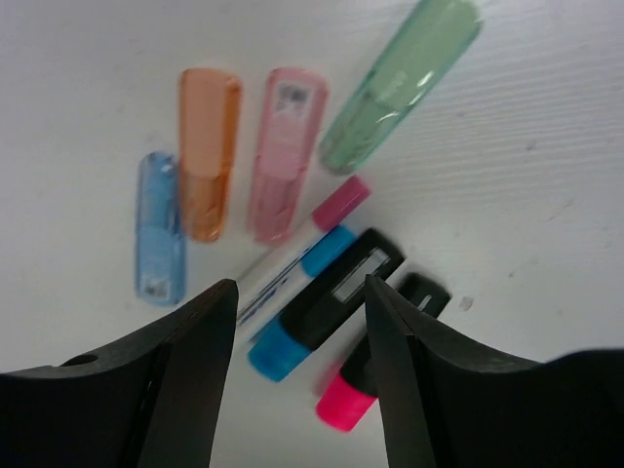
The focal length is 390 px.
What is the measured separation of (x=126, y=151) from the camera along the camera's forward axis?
0.199 m

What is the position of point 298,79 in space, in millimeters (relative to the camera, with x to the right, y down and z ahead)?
(-7, -71, 174)

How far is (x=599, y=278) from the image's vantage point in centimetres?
18.9

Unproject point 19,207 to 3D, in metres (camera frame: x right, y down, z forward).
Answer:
(-0.169, -0.017, 0.219)

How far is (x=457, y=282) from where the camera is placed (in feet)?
0.654

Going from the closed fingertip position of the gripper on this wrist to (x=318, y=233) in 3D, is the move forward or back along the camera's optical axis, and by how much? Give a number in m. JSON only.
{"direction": "forward", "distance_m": 0.049}

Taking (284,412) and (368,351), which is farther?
(284,412)

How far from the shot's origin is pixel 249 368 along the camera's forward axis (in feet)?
0.779

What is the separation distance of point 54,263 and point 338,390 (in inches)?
7.30

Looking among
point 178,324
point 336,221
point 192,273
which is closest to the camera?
point 178,324

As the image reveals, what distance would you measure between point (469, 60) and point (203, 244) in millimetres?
158

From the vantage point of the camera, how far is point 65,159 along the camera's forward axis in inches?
8.07

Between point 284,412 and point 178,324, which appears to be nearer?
point 178,324

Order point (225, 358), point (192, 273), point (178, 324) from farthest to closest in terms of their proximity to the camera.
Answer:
point (192, 273), point (225, 358), point (178, 324)

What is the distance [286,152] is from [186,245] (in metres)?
0.079

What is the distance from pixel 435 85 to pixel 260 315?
0.144m

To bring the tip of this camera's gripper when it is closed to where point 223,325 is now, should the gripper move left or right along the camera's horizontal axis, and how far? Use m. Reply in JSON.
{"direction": "left", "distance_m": 0.025}

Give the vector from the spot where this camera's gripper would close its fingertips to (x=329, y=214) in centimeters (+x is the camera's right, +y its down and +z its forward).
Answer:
(1.3, -3.0, 4.2)

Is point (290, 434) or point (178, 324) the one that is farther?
point (290, 434)

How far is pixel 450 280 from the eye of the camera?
199 millimetres

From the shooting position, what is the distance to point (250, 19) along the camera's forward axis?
6.68 inches

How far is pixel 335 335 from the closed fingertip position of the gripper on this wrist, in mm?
82

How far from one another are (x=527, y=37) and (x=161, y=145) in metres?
0.174

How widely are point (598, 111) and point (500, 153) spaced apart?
42 millimetres

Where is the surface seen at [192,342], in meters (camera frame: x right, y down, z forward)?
(-0.031, 0.027, 0.098)

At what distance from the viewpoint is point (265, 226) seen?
198 mm

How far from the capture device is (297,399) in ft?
0.789
